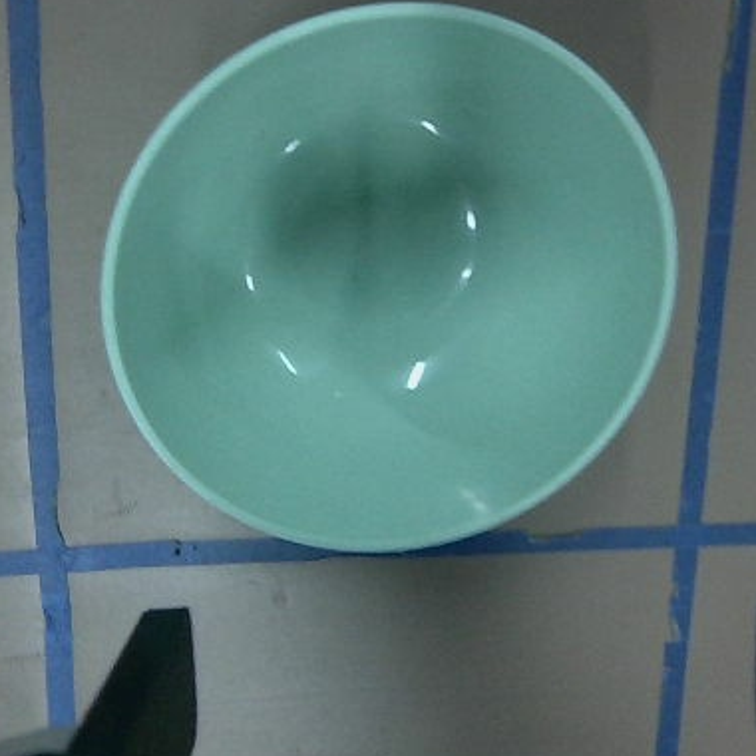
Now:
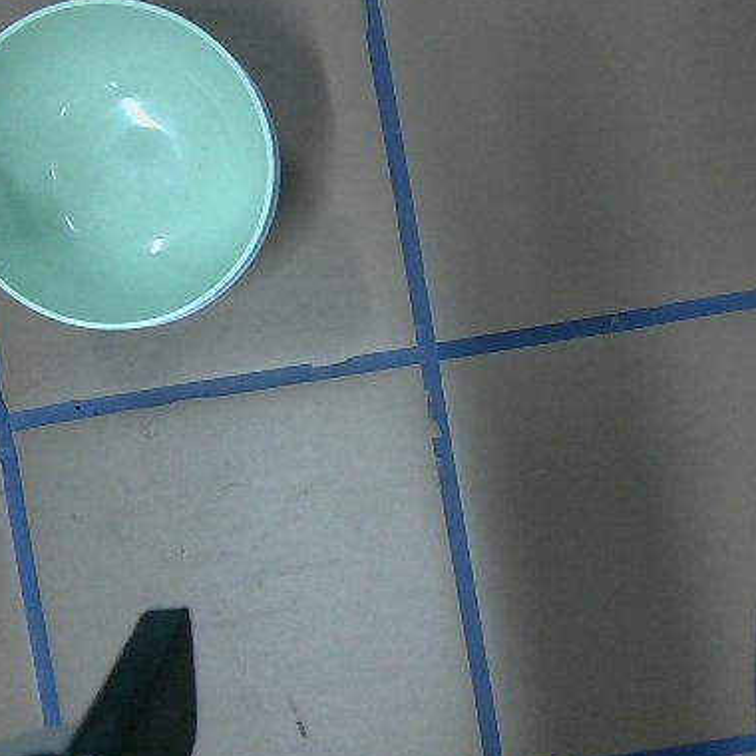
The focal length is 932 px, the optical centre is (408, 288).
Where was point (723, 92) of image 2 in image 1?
out of view
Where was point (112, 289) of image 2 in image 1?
[292, 425]
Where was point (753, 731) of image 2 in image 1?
out of view
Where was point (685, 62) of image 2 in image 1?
out of view
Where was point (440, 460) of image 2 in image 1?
[669, 670]
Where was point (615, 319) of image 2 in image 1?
out of view
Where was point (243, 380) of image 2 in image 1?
[428, 542]
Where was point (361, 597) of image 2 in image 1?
out of view
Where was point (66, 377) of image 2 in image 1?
[165, 506]
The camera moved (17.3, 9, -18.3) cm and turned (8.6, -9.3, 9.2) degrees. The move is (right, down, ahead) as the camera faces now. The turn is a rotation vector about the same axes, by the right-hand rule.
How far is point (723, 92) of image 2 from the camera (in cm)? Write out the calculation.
Same point in image 1: out of view, so can't triangulate
Depth by eye ≈ 48.8 cm
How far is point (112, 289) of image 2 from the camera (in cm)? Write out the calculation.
Same point in image 1: (292, 425)
Lens distortion: small
Corrected for the turn = (292, 425) rotated by (-8.6, 9.3, -9.2) degrees = (478, 576)
Shift in x = 478 − 112 = 366 px
Pixels from centre = 478 − 408 = 70 px
Depth = (focal length × move right − pixels from centre × move ahead) / shift = (932 × 17.3 − 70 × (-18.3)) / 366 = (16123.6 − (-1281)) / 366 = 17404.6 / 366 = 47.6 cm
